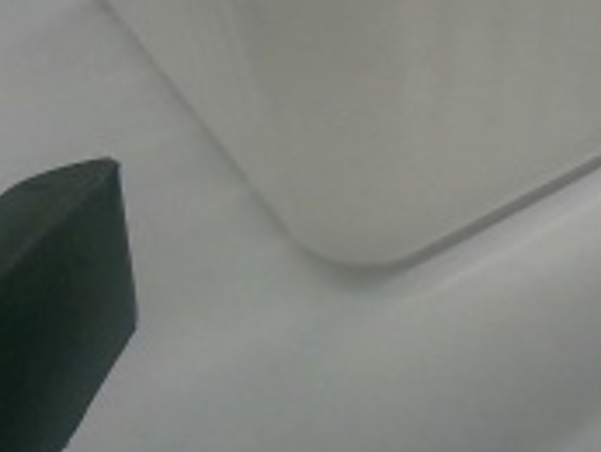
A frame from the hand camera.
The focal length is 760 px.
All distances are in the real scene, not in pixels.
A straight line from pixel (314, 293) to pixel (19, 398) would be 4.4 in long.
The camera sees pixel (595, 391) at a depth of 6.1 in.
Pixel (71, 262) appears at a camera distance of 3.7 in.
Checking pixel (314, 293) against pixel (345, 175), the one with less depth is pixel (345, 175).
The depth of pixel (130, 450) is 6.5 in.
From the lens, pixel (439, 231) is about 7.1 in away.
